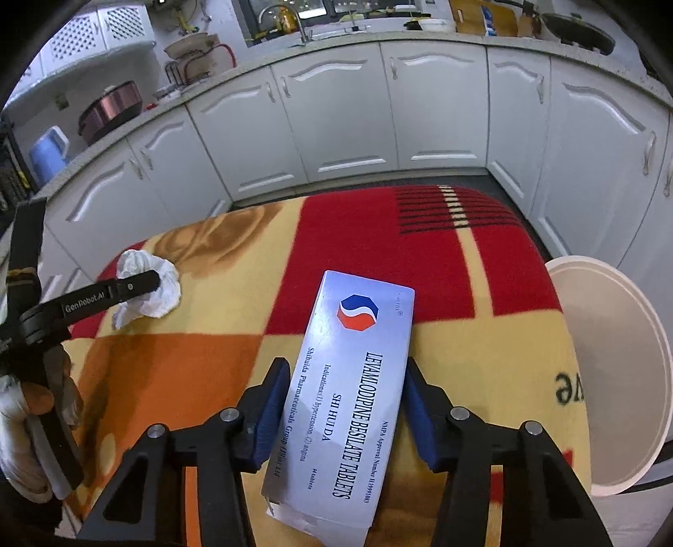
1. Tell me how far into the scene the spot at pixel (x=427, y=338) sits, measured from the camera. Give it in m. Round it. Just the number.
0.13
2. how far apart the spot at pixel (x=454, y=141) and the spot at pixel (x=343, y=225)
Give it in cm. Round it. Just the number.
117
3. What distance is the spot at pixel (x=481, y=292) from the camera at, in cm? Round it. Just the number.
14
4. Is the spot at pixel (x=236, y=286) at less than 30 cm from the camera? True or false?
True
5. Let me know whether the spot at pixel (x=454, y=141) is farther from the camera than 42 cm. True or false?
True
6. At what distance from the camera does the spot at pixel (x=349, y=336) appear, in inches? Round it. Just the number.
4
